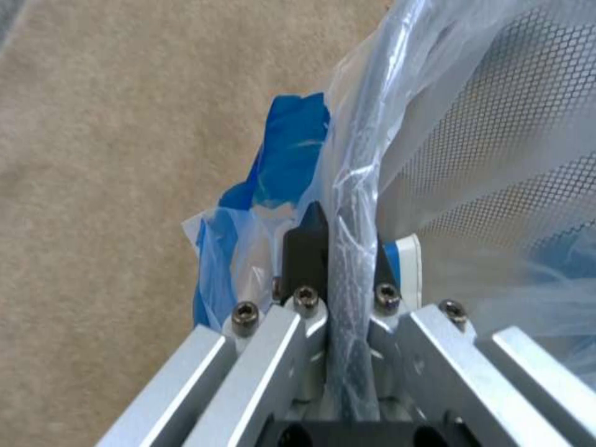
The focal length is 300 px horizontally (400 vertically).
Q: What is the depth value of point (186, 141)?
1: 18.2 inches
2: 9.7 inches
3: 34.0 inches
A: 1: 18.2 inches
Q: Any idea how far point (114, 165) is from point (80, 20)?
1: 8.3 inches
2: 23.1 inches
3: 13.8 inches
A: 1: 8.3 inches
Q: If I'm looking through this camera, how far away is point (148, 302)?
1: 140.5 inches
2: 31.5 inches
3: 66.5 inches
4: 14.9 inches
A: 4: 14.9 inches
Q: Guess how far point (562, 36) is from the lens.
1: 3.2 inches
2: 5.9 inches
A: 2: 5.9 inches
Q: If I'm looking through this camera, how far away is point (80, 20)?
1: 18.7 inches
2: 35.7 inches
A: 1: 18.7 inches
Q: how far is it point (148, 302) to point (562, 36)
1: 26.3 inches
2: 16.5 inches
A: 2: 16.5 inches
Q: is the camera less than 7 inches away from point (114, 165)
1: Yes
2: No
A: 2: No
